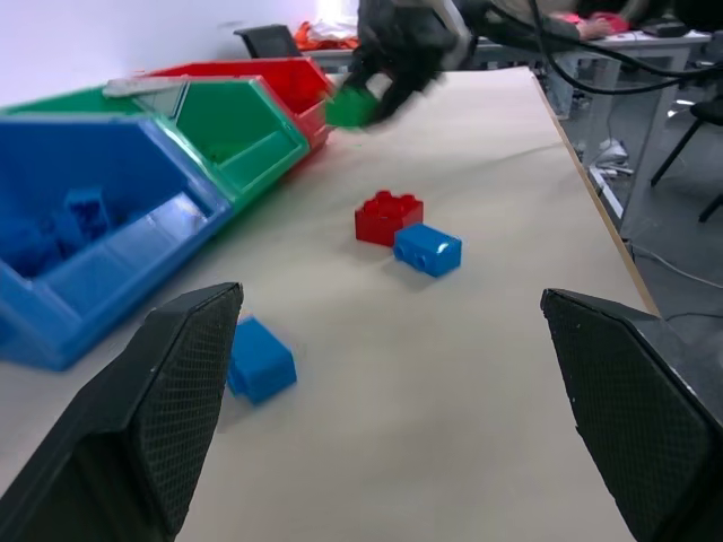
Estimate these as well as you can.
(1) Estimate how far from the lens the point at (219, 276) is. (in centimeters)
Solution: Roughly 25.0 centimeters.
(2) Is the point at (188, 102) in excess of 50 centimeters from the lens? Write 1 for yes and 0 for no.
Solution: 0
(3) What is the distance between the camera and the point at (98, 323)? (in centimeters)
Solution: That's 17.8 centimeters.
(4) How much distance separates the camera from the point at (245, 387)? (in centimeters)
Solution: 16.6 centimeters from the camera.
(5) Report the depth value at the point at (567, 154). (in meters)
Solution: Maybe 0.380 meters.
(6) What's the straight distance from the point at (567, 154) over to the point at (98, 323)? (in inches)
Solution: Around 14.6 inches.
